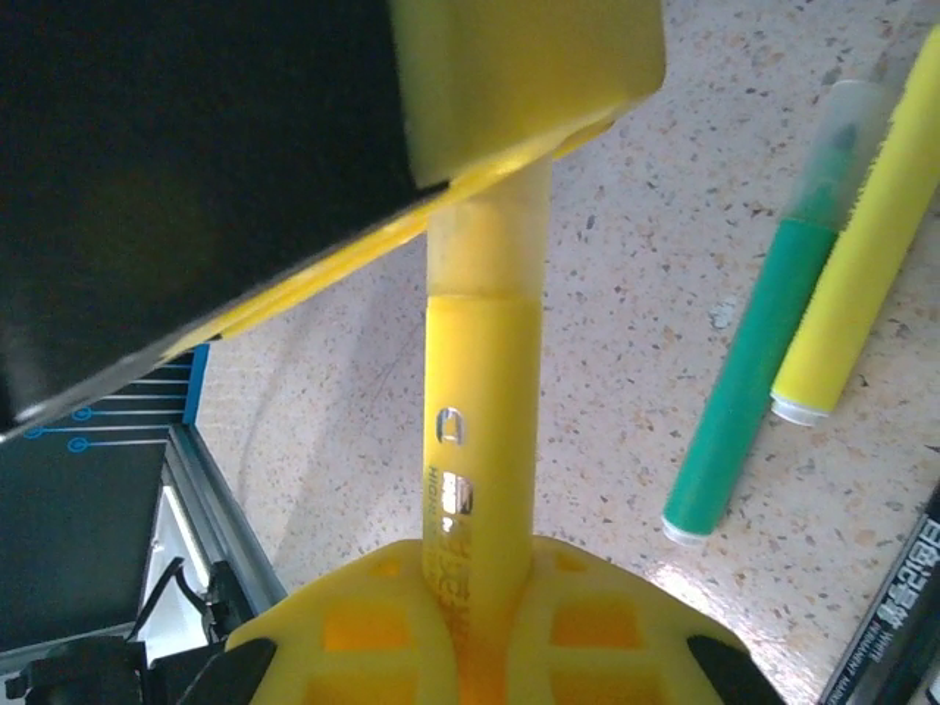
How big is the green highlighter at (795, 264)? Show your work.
True size ≈ 13.7 cm
Opposite edges: (684, 543), (869, 82)
Apparent size = √((869 - 684)² + (543 - 82)²) = 497 px
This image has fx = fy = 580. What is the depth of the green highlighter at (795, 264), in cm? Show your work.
Depth = focal length · true size / apparent size = 580 · 13.7 / 497 = 16.0 cm
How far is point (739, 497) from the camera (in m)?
0.17
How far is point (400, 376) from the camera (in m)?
0.31
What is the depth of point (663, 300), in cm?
19.4
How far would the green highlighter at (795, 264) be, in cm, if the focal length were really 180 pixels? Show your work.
Depth = focal length · true size / apparent size = 180 · 13.7 / 497 = 5.0 cm
